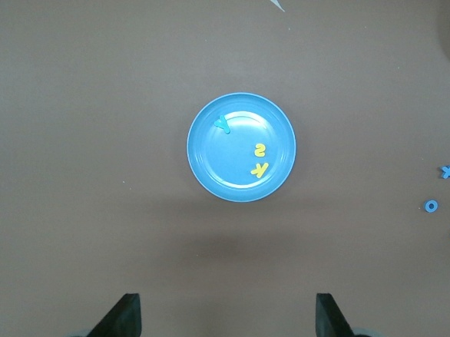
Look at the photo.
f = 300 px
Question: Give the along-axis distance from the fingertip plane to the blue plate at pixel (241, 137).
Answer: Roughly 15.8 inches

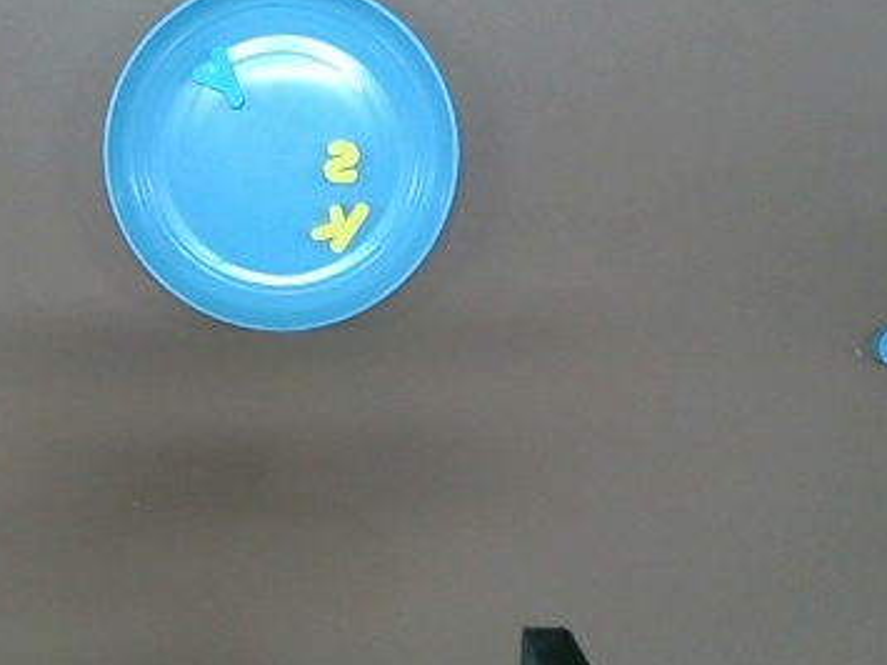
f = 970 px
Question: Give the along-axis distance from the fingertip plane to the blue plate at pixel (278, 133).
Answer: Roughly 15.8 inches

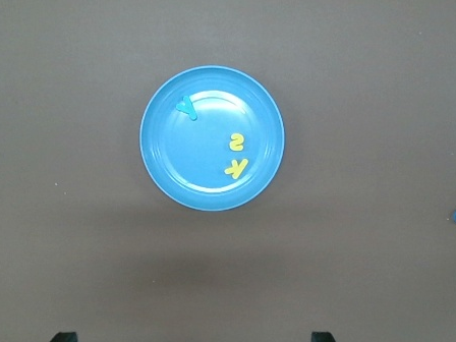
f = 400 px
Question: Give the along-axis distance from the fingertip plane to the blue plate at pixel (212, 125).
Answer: Roughly 15.8 inches

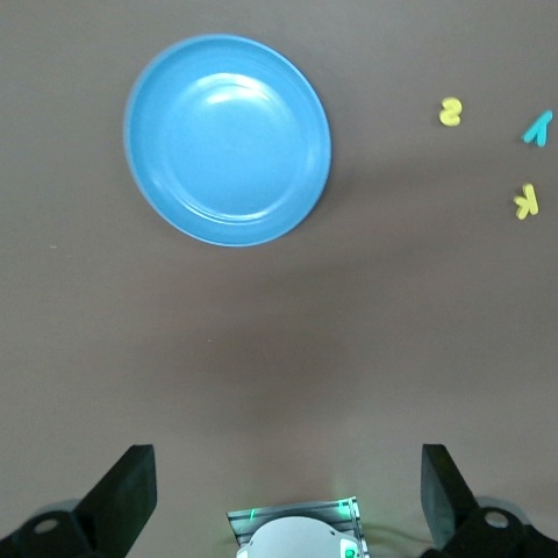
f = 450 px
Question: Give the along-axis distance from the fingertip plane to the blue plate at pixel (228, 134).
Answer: Roughly 11.8 inches

